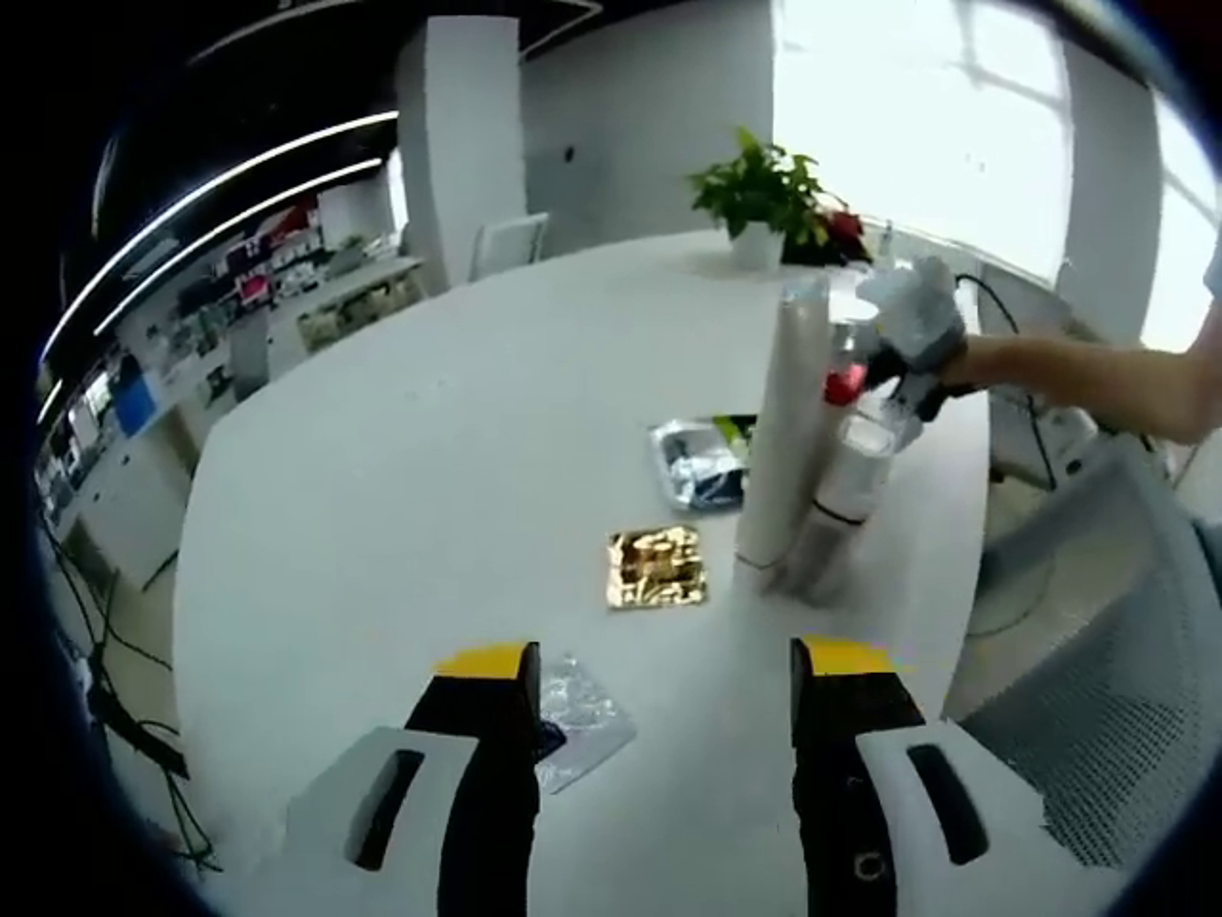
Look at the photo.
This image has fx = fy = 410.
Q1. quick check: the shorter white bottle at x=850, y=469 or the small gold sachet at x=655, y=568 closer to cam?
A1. the shorter white bottle

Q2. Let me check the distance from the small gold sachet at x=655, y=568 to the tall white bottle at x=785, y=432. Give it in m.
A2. 0.139 metres

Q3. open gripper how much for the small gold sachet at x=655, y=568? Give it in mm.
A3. 63 millimetres

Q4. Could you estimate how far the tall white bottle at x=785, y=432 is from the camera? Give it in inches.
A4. 6.2 inches

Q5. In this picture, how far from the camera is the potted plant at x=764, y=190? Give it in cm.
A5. 77.8 centimetres

